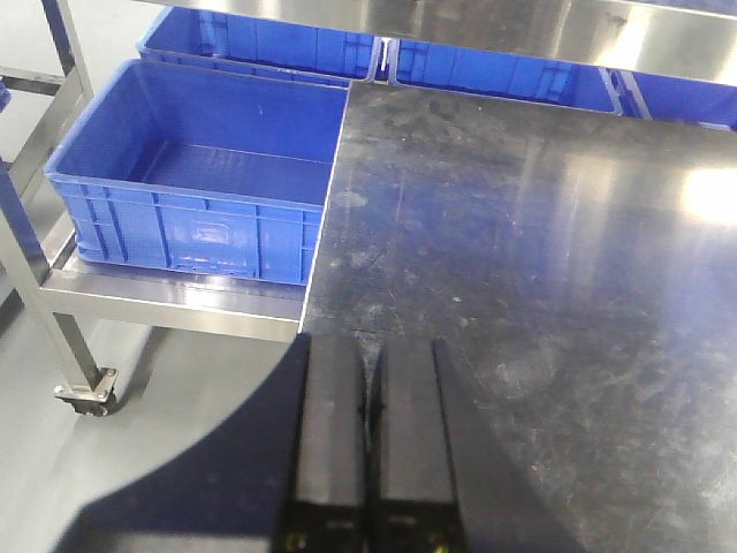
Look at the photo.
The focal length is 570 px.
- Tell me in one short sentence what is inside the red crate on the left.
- The crate on the left is blue, not red, and it looks empty.
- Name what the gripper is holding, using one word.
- Nothing
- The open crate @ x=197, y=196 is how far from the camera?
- 75.8 cm
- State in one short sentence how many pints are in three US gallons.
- Three US gallons is 24 US pints.
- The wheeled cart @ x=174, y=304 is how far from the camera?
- 83.2 cm
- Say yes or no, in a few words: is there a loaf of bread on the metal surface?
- No, there's no bread there.
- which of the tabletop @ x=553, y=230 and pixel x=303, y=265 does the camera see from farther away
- pixel x=303, y=265
